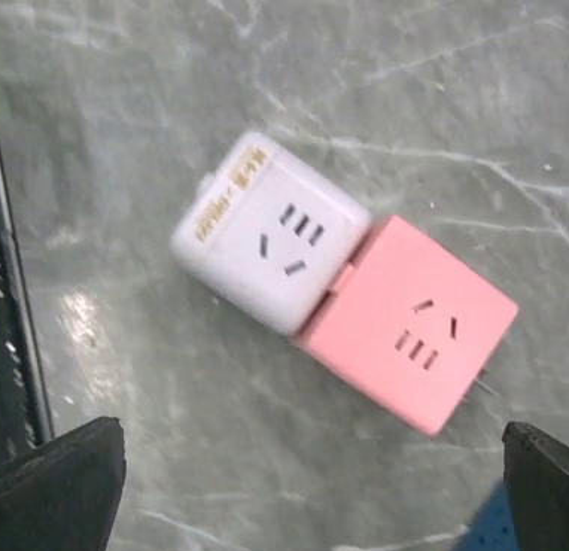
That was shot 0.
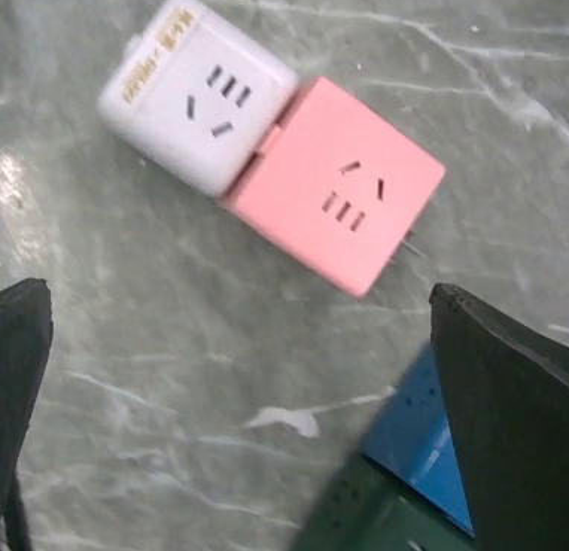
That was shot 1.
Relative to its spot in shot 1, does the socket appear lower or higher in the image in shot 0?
lower
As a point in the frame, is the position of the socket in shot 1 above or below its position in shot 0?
above
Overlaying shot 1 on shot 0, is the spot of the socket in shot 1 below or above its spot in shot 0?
above
